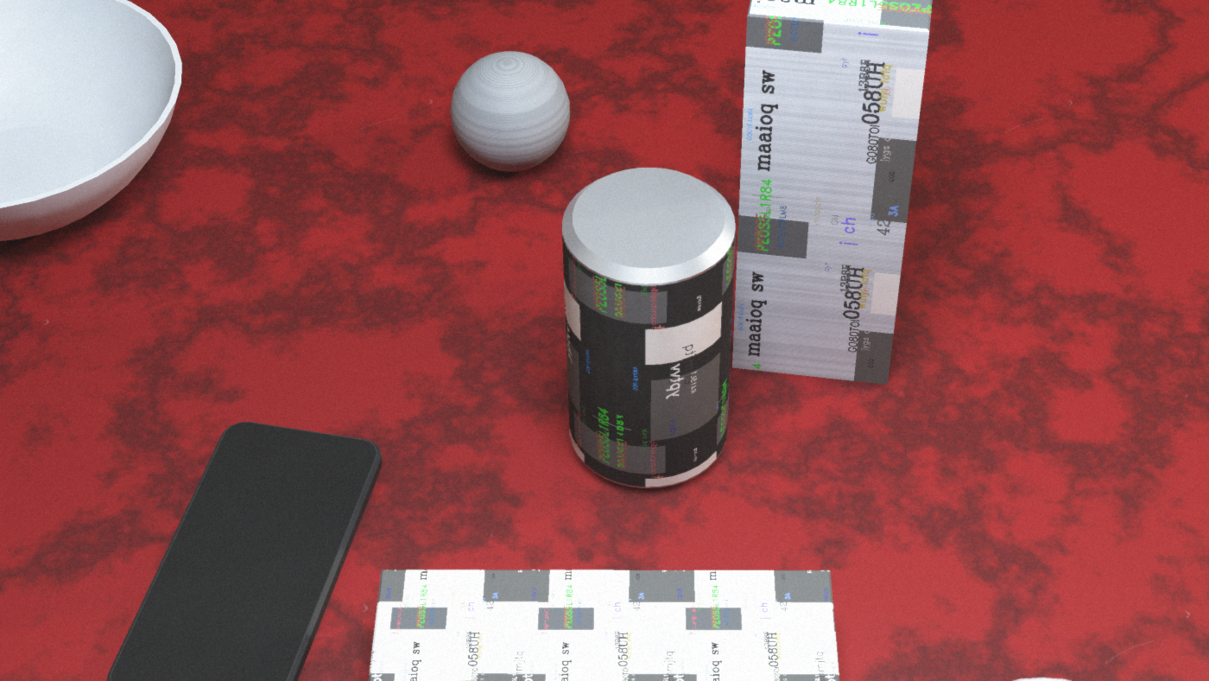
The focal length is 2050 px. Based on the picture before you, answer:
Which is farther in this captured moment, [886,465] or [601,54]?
[601,54]

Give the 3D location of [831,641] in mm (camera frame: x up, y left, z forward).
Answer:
(-109, -82, 741)

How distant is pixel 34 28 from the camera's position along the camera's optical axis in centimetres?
101.6

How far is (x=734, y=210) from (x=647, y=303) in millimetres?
211

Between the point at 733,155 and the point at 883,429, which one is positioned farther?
the point at 733,155

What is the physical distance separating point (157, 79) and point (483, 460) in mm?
273

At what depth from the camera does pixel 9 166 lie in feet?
3.243

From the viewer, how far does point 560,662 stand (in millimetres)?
736

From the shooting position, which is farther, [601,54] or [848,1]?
[601,54]

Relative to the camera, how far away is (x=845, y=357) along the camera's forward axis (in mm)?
874

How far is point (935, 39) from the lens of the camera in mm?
1058

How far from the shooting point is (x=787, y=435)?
0.862m

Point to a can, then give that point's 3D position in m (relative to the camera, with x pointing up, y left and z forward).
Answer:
(648, 325), at (0.006, -0.017, 0.771)

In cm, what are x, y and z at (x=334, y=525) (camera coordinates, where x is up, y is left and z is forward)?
(-7.4, 10.8, 81.9)

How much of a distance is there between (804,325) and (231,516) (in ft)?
0.820

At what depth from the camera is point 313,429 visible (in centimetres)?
86.8

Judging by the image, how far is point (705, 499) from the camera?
2.747 feet

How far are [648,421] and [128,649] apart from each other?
0.713 ft

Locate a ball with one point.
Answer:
(509, 111)
